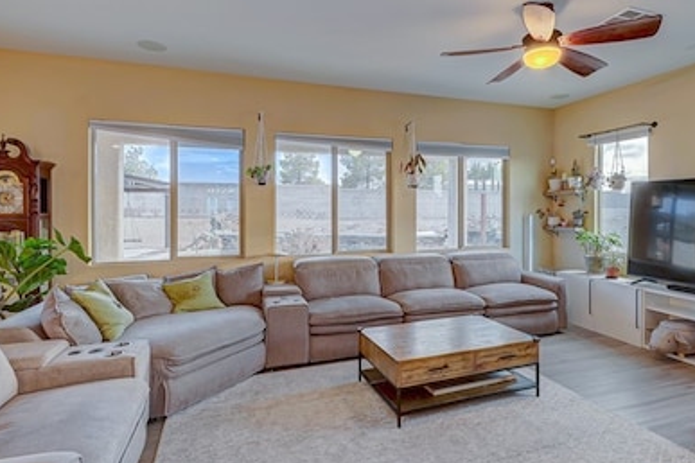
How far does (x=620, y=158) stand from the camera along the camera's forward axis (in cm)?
466

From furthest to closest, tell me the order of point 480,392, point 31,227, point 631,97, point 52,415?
1. point 631,97
2. point 31,227
3. point 480,392
4. point 52,415

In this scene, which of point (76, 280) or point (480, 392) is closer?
point (480, 392)

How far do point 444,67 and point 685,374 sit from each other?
134 inches

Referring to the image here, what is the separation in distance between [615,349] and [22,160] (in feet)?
18.1

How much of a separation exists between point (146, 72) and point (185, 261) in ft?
6.23

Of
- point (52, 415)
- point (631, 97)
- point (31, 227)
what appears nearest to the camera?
point (52, 415)

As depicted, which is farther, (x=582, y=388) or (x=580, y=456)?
(x=582, y=388)

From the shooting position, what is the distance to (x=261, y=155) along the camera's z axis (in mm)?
4577

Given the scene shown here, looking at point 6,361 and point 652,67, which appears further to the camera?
point 652,67

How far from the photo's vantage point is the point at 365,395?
127 inches

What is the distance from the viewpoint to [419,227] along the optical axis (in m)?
5.27

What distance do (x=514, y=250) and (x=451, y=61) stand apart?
9.37ft

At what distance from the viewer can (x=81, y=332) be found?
286 centimetres

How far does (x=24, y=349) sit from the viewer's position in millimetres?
2497

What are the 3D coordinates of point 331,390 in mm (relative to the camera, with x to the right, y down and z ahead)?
(-95, 1195, 3343)

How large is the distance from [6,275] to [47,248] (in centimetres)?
53

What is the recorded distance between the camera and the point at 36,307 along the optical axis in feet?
10.1

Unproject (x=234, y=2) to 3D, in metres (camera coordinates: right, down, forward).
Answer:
(-0.74, -1.54, 2.86)

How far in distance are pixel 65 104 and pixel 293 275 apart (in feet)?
8.77

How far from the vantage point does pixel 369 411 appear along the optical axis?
9.77 feet

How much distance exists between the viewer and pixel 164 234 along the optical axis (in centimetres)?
454

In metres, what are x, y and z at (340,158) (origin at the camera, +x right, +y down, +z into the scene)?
(-0.05, -0.86, 4.98)
